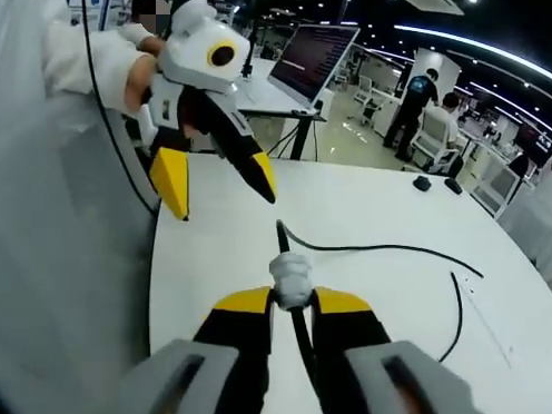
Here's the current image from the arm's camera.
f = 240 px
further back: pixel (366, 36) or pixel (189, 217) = Pixel (366, 36)
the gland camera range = 4.8 inches
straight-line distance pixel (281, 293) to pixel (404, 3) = 191.8 inches
